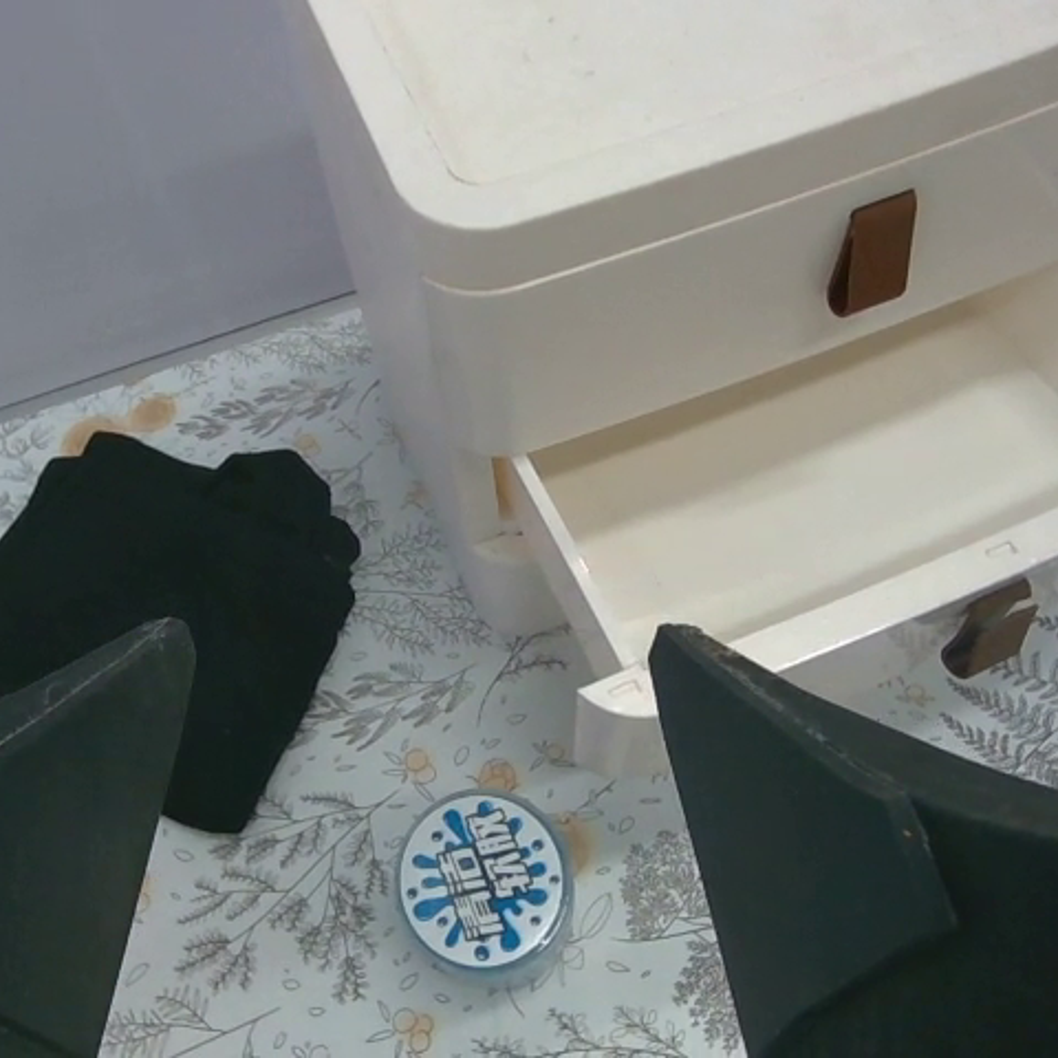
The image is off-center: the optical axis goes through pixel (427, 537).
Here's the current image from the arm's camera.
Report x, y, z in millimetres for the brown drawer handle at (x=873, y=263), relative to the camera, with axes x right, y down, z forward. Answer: (135, -83, 260)
